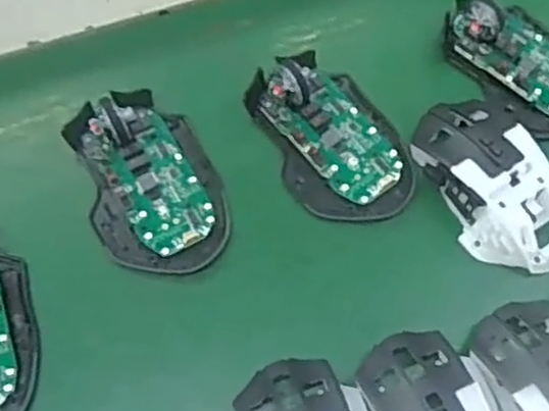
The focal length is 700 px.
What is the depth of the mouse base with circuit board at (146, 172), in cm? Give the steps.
Opposite edges: (120, 92), (179, 275)
True span ≈ 11.3 cm
Span in pixels = √((179 - 120)² + (275 - 92)²) = 192 px
Depth = focal length × true span / span in pixels = 700 × 11.3 / 192 = 41.2 cm
